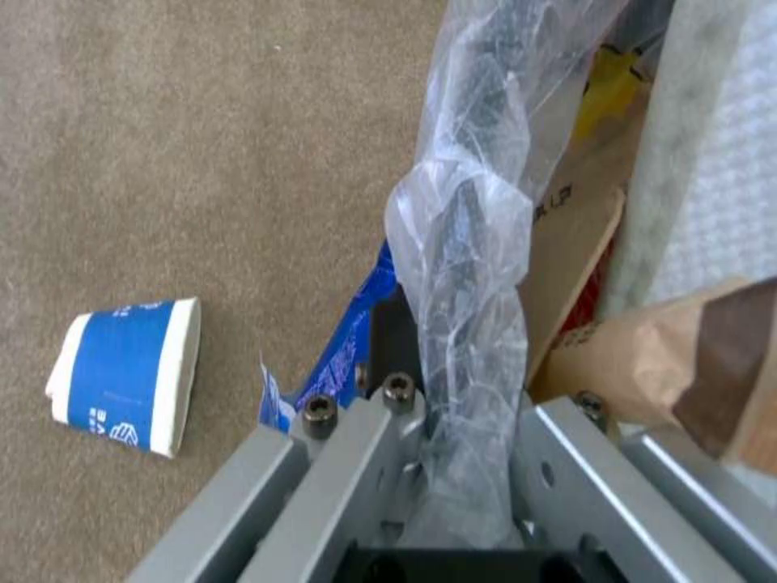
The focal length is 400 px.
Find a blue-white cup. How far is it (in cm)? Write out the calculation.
Position in the image: (122, 375)
Endpoints: (60, 353), (192, 379)
Size in the image = sqrt((192 - 60)^2 + (379 - 353)^2) = 135 px
True size: about 11.9 cm
Distance = focal length * true size / size in the image = 400 * 11.9 / 135 = 35.3 cm
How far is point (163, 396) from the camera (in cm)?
35.0
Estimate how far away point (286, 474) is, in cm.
8.1
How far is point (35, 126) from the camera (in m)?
0.434
